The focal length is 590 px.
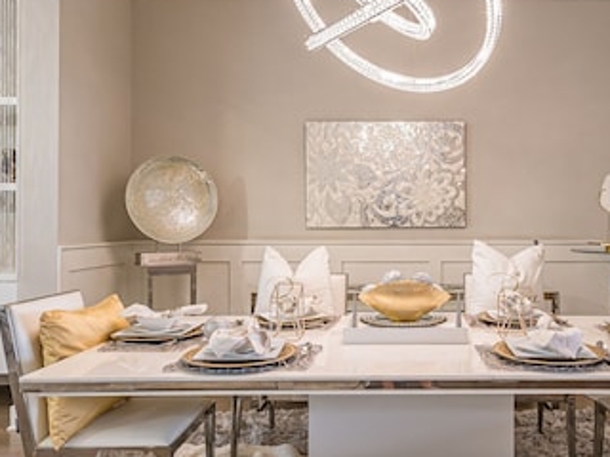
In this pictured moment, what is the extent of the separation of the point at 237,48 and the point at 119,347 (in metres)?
3.00

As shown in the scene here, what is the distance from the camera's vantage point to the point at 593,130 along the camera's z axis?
4.12 meters

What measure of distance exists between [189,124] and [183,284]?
118cm

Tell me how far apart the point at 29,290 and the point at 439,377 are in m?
2.83

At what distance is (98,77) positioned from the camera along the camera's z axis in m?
4.10

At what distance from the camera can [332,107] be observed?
4397 millimetres

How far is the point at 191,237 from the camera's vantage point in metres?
4.12

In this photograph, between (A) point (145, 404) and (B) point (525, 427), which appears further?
(B) point (525, 427)

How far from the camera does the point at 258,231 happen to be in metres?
4.48

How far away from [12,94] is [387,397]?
2.92m

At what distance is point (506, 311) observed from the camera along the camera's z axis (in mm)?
2126

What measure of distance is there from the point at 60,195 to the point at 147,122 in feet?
3.80

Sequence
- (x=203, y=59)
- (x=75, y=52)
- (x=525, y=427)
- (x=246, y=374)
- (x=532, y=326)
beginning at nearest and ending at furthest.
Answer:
(x=246, y=374) < (x=532, y=326) < (x=525, y=427) < (x=75, y=52) < (x=203, y=59)

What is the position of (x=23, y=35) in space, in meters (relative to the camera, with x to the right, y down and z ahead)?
(-1.53, -1.08, 3.60)

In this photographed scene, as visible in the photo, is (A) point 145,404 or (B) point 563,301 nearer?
(A) point 145,404

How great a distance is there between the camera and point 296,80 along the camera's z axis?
444 centimetres

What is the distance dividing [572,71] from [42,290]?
378cm

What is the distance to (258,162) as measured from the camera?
448 cm

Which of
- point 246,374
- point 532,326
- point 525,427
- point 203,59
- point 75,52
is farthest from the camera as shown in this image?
point 203,59

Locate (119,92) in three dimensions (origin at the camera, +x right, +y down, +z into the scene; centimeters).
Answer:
(-126, -96, 442)

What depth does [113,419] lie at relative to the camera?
2.25 m

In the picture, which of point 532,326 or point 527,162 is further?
point 527,162

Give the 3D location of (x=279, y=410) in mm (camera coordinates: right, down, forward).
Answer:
(-135, 1095, 3653)
